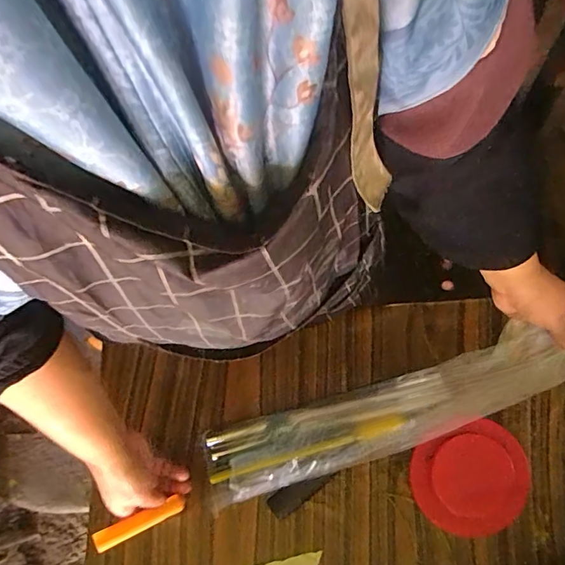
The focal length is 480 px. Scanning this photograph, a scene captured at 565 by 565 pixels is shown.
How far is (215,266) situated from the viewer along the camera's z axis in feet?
0.799

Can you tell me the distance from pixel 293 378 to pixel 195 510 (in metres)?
0.200

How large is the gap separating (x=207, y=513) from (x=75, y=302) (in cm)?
34.6

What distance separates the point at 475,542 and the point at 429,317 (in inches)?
11.31

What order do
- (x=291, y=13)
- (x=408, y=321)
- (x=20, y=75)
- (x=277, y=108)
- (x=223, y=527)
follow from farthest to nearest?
(x=408, y=321) → (x=223, y=527) → (x=277, y=108) → (x=291, y=13) → (x=20, y=75)

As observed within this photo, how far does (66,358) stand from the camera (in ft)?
1.507

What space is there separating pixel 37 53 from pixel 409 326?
20.54 inches

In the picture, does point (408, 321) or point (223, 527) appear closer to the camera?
point (223, 527)

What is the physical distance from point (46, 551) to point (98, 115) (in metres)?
1.528

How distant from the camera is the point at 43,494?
1.248 meters

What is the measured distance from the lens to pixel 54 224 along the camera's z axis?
0.813 ft

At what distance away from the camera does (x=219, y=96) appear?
0.643 feet

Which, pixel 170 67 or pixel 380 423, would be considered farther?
pixel 380 423

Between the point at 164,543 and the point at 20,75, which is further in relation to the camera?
the point at 164,543

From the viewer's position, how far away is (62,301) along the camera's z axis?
13.13 inches

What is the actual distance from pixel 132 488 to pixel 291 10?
449 millimetres

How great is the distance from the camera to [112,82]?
19.2 centimetres

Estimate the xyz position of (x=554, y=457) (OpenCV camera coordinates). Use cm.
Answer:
(33.7, 21.6, 51.7)

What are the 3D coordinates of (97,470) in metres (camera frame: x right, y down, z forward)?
(-0.180, 0.191, 0.480)

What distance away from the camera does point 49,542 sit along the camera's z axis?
1.343m

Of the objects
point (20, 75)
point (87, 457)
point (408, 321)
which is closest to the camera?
point (20, 75)

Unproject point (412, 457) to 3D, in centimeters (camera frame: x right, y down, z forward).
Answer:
(15.7, 21.3, 53.1)

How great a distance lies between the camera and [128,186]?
0.683 feet
